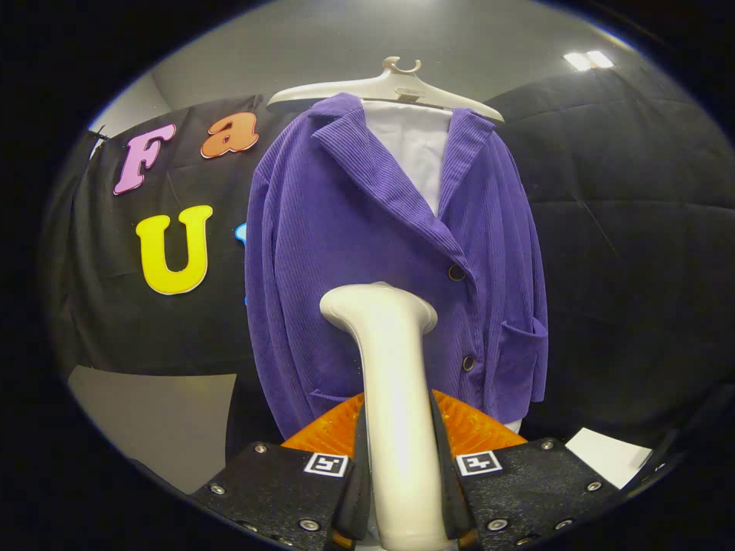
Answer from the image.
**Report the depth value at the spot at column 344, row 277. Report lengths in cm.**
The spot at column 344, row 277 sits about 24.8 centimetres away.

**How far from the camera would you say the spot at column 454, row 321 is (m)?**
Approximately 0.261 metres.

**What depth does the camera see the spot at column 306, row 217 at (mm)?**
It's about 237 millimetres away.

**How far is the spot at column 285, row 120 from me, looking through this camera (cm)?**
It's roughly 77.2 centimetres from the lens.

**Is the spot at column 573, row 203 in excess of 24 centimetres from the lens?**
yes

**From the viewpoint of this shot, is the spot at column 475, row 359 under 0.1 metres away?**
no

